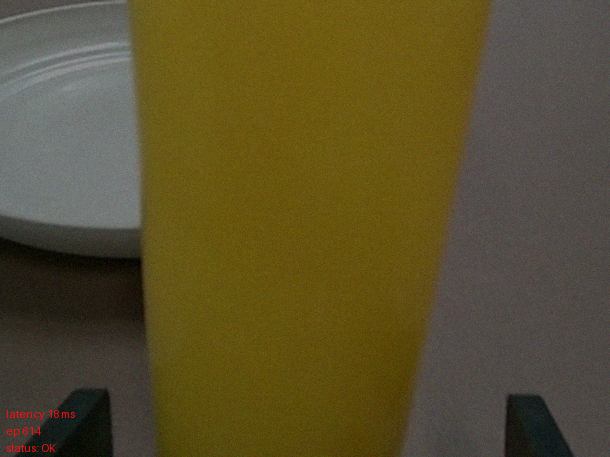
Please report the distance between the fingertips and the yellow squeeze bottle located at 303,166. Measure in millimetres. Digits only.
100
